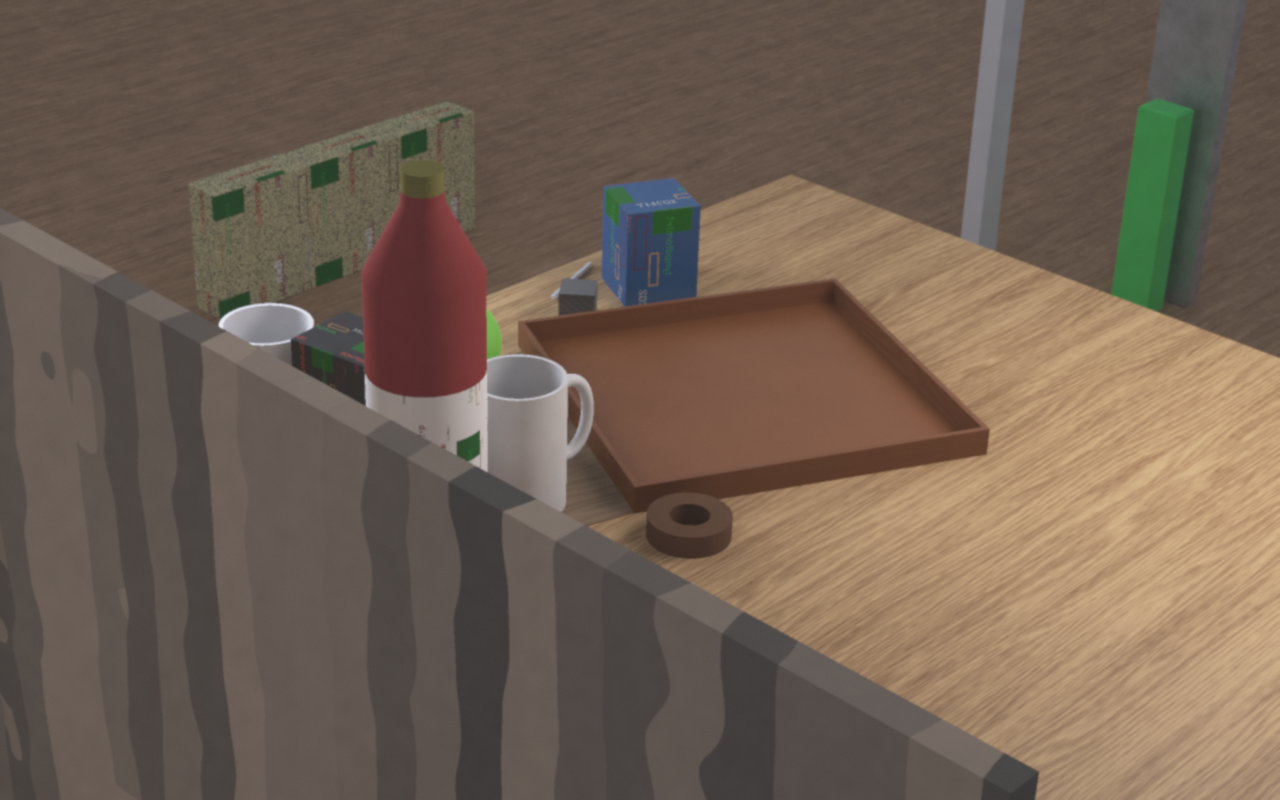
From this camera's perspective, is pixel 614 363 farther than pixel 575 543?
Yes

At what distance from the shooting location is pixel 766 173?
14.543 ft

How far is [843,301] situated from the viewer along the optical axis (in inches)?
79.57

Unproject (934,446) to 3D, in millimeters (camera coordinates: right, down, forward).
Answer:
(241, 38, 1782)

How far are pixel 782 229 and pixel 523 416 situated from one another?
635mm

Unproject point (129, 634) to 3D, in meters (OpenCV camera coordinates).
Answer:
(-0.322, 0.148, 1.371)

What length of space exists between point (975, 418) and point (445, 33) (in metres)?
3.517

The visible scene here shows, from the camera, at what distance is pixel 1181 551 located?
5.515 ft

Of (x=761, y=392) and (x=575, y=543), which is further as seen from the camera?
(x=761, y=392)

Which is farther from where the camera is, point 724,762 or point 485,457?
point 485,457

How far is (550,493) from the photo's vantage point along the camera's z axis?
5.515ft

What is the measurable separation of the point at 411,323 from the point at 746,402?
44.0 centimetres

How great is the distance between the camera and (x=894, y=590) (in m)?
1.621

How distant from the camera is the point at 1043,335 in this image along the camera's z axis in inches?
78.89

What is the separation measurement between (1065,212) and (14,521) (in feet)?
10.371

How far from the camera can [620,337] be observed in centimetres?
196.8

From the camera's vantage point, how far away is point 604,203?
6.702 feet
